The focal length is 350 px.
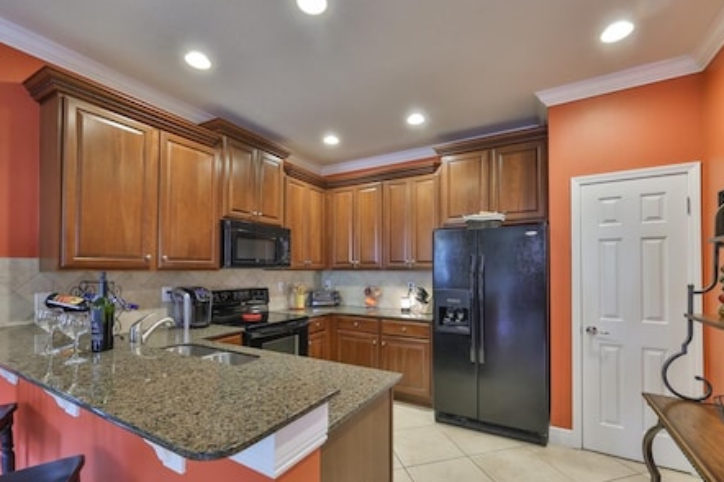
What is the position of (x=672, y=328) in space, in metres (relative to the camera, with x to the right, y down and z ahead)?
(2.10, 0.61, 2.32)

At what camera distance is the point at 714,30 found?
2.05 m

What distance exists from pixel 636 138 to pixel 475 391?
89.1 inches

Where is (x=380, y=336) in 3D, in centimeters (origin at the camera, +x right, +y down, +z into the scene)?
(20, 101, 358)

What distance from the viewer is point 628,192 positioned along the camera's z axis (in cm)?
252

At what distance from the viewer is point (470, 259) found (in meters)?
3.04

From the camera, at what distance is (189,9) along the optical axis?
1953mm

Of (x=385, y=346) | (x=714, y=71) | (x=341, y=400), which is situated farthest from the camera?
(x=385, y=346)

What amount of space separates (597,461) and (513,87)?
2.77 m

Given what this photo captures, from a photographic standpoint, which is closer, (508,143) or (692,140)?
(692,140)

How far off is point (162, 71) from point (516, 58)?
2.38 m

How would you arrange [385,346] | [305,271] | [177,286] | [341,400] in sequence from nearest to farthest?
1. [341,400]
2. [177,286]
3. [385,346]
4. [305,271]

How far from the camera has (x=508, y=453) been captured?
2530mm

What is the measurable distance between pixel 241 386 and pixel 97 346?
0.94 meters

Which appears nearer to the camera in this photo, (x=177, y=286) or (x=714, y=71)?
(x=714, y=71)

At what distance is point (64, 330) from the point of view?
1.53m

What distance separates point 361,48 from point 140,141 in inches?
63.5

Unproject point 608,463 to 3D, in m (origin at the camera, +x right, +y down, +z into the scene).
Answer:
(1.73, 1.57, 2.35)

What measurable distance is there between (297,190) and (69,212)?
7.15 feet

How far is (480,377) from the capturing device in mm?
2914

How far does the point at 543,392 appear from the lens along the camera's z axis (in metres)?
2.65

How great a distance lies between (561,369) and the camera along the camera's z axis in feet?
8.74

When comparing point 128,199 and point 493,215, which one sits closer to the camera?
point 128,199
